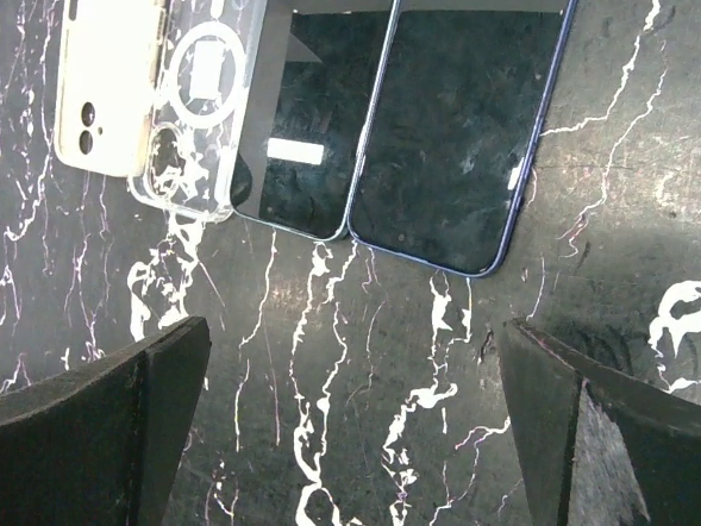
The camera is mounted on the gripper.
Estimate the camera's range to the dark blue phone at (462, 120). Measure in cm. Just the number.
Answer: 20.7
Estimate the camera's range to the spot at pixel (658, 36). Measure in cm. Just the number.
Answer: 17.6
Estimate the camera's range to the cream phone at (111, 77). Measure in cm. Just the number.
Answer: 32.1
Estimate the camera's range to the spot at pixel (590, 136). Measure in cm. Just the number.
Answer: 18.9
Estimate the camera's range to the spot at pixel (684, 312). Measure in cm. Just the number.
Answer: 17.6
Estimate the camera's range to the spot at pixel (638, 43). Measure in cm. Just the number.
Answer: 17.9
